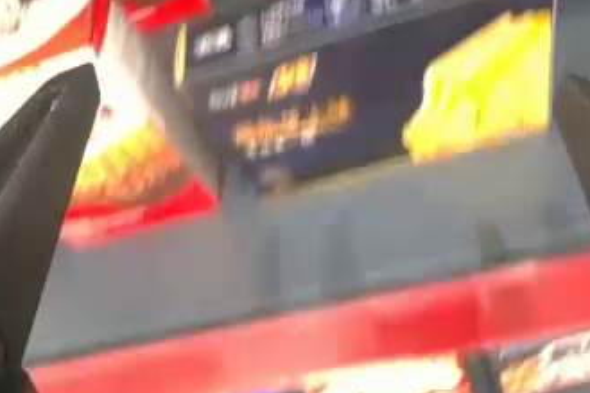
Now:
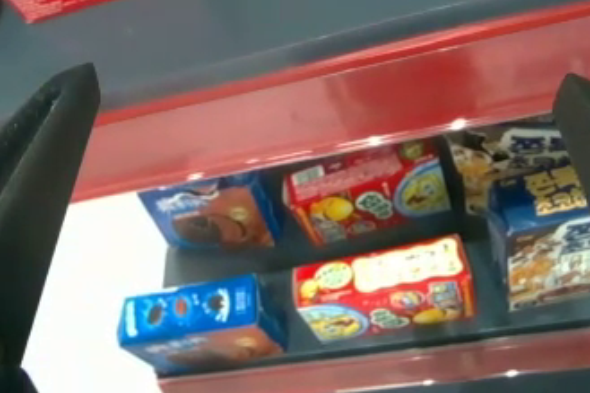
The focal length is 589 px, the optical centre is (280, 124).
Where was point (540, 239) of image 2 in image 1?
[528, 357]
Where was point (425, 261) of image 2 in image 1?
[426, 373]
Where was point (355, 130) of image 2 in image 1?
[368, 362]
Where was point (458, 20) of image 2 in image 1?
[446, 279]
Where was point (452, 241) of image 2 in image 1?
[449, 352]
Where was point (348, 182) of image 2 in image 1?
hidden
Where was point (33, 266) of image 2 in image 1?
on the gripper
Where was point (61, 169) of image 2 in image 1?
on the gripper
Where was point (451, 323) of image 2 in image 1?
out of view
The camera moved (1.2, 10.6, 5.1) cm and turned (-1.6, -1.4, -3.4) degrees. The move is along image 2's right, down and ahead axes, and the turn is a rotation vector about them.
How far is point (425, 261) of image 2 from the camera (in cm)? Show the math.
In image 1: (426, 373)
Lens distortion: small
Without the rotation = (426, 373) rotated by (1.6, 1.4, 3.4) degrees = (425, 364)
Disparity in y = 364 - 261 = 103 px
Pixels from centre = 364 - 124 = 240 px
Depth = (focal length * move down - pixels from centre * move ahead) / disparity = (589 * 10.6 - 240 * 5.1) / 103 = (6243.4 - 1224) / 103 = 5019.4 / 103 = 48.7 cm
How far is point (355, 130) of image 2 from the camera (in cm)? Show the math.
In image 1: (368, 362)
Lens distortion: small
Without the rotation = (368, 362) rotated by (1.6, 1.4, 3.4) degrees = (368, 349)
Disparity in y = 349 - 130 = 219 px
Pixels from centre = 349 - 124 = 225 px
Depth = (focal length * move down - pixels from centre * move ahead) / disparity = (589 * 10.6 - 225 * 5.1) / 219 = (6243.4 - 1147.5) / 219 = 5095.9 / 219 = 23.3 cm
